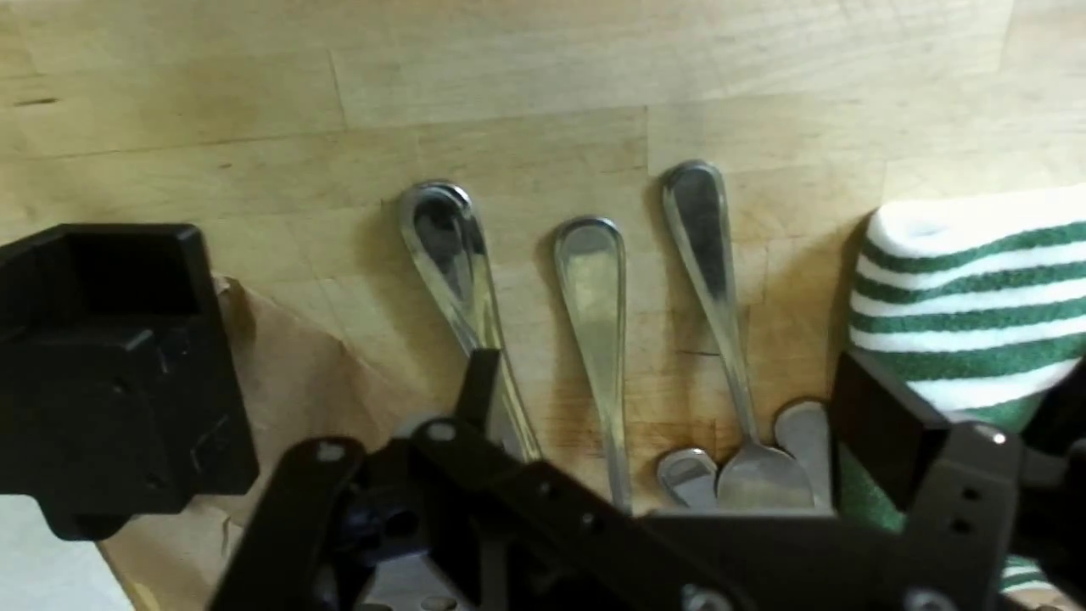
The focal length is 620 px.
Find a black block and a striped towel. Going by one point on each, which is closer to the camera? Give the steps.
Black block: pixel (128, 366), depth ~ 16.9 cm
Striped towel: pixel (976, 306), depth ~ 19.4 cm
Comparison: 16.9 < 19.4
Closer: black block
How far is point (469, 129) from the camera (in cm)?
18.8
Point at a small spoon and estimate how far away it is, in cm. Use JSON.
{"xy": [713, 247], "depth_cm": 20.3}
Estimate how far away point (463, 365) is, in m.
0.223
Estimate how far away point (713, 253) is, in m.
0.204
